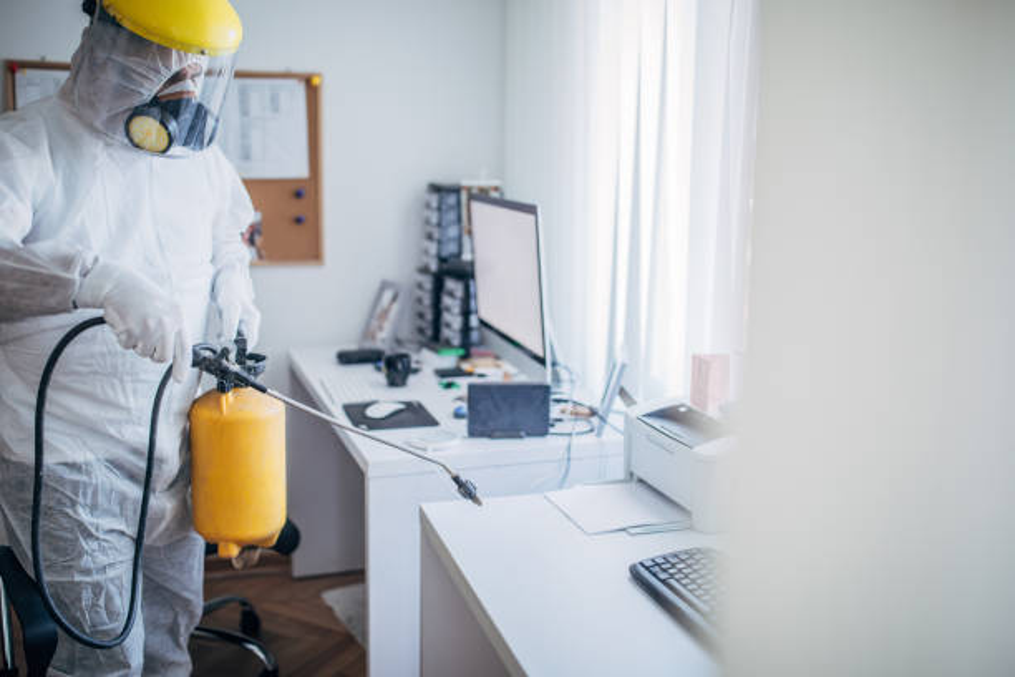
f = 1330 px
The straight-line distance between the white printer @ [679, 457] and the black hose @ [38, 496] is one hundred four centimetres.
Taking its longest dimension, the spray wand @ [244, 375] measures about fifty-two centimetres.
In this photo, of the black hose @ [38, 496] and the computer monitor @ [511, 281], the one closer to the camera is the black hose.
